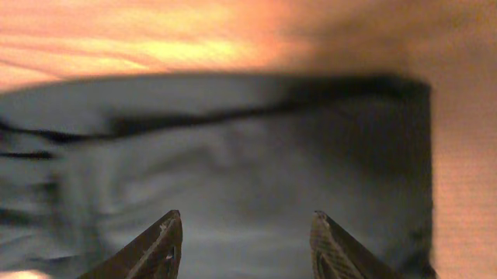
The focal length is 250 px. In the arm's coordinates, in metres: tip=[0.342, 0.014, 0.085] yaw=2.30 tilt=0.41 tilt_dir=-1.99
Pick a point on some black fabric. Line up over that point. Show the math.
Black fabric: at (247, 150)
Where the gripper would land: (269, 177)
Offset right in the image ≈ -0.016 m
Offset up in the image ≈ 0.020 m
Image right, in the arm's axes = (cos(yaw), sin(yaw)) = (cos(2.30), sin(2.30)) = (-0.666, 0.746)
Image up, in the arm's axes = (-sin(yaw), cos(yaw)) = (-0.746, -0.666)
Move = offset right × image right + offset up × image up = -0.016 × (-0.666, 0.746) + 0.020 × (-0.746, -0.666) = (-0.004, -0.025) m
Target = tip + move = (0.342, 0.014) + (-0.004, -0.025) = (0.338, -0.011) m
Distance to move = √((-0.004)² + (-0.025)²) = 0.025 m
Lined up before moving (within 0.02 m)? 0.025 ≥ 0.02, so no
